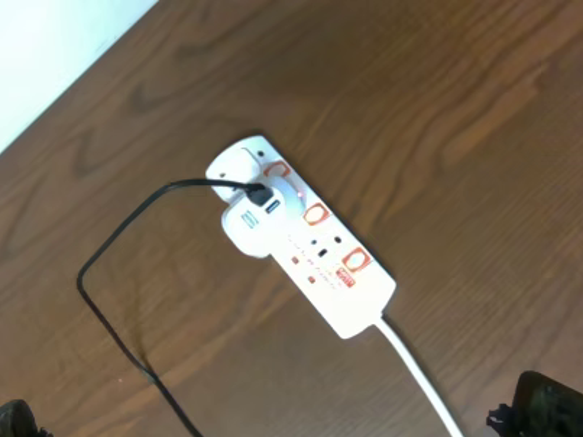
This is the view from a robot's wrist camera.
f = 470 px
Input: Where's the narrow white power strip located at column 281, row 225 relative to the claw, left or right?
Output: right
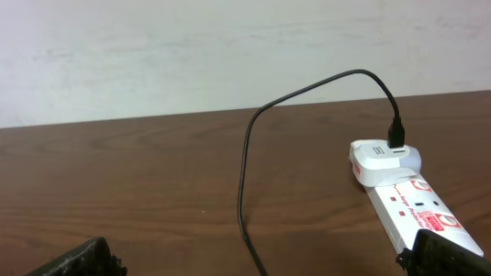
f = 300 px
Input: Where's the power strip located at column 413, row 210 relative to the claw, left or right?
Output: right
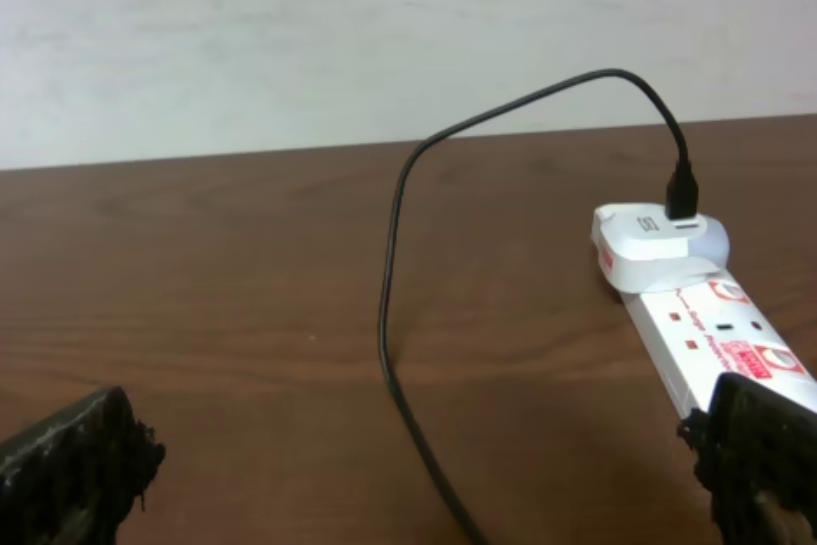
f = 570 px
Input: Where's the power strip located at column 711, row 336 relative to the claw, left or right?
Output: right
